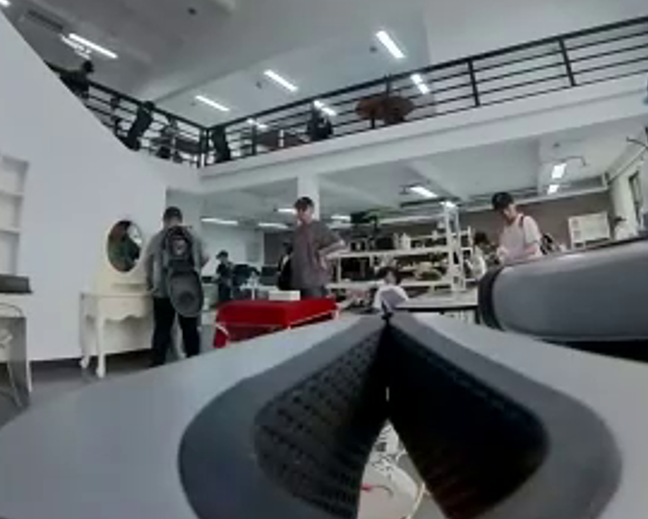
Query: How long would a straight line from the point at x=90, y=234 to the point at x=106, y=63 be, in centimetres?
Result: approximately 340.0 cm
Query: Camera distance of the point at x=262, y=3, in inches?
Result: approximately 156.9 in
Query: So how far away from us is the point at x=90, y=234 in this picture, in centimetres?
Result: approximately 281.3 cm
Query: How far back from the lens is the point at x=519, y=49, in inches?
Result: approximately 113.4 in
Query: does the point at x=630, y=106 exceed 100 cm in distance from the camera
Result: yes
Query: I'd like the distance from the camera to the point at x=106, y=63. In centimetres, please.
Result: approximately 456.1 cm
